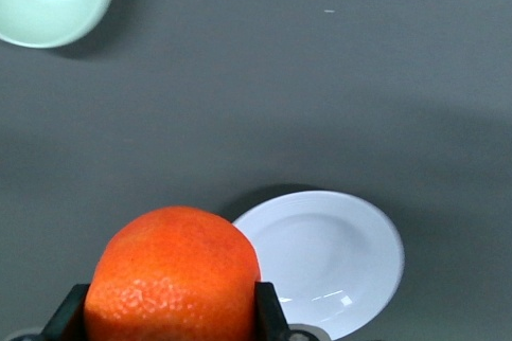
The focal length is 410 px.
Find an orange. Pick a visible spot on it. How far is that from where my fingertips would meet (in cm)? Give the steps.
Where the fingertips would meet: pixel (174, 319), depth ~ 16.4 cm
Orange: pixel (170, 318), depth ~ 12.8 cm
Ahead = object depth - fingertip depth = 12.8 - 16.4 = -3.6 cm
Right of the fingertips ~ 0.1 cm
Down from the fingertips ~ -1.4 cm
Distance = sqrt(ahead**2 + right**2 + down**2) = sqrt((-3.6)**2 + 0.1**2 + (-1.4)**2) = 3.9 cm
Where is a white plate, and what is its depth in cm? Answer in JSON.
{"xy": [330, 252], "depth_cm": 48.8}
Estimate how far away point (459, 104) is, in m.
0.430
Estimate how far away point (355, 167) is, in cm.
45.7
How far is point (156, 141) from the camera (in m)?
0.443
